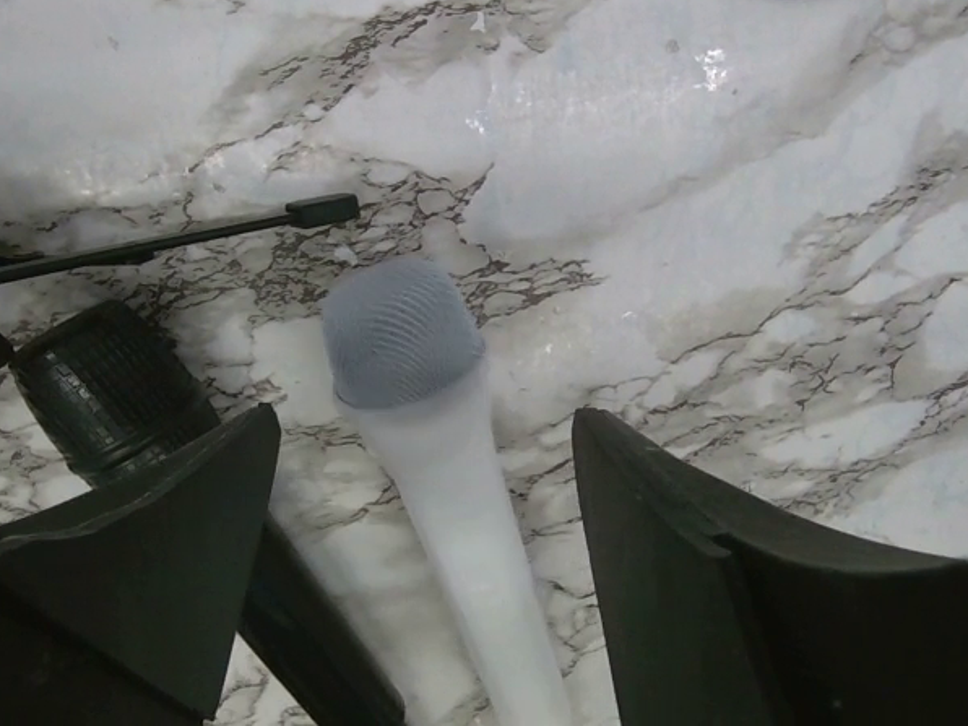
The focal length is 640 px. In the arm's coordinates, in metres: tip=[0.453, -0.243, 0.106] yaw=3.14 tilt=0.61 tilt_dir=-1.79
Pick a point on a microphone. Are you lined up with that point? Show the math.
Microphone: pixel (400, 332)
Where the gripper would land if lowered straight down: (409, 351)
Offset right in the picture ≈ -0.003 m
Offset up in the picture ≈ 0.006 m
Picture right, in the arm's axes = (cos(yaw), sin(yaw)) = (cos(3.14), sin(3.14)) = (-1.000, 0.002)
Picture up, in the arm's axes = (-sin(yaw), cos(yaw)) = (-0.002, -1.000)
Move = offset right × picture right + offset up × picture up = -0.003 × (-1.000, 0.002) + 0.006 × (-0.002, -1.000) = (0.003, -0.006) m
Target = tip + move = (0.453, -0.243) + (0.003, -0.006) = (0.456, -0.249) m
Distance to move = √(0.003² + (-0.006)²) = 0.007 m
Lined up (within 0.02 m)? 0.007 < 0.02, so yes
